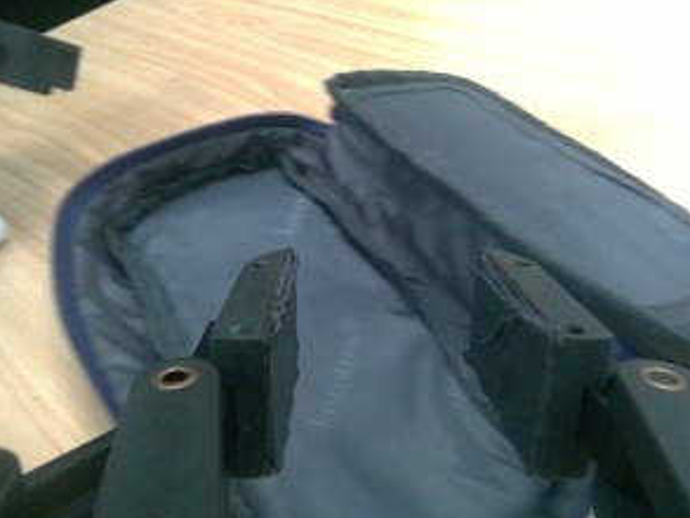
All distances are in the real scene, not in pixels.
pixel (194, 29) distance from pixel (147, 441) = 43.1 centimeters.
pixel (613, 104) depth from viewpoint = 29.2 centimeters.
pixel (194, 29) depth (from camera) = 41.9 centimeters.
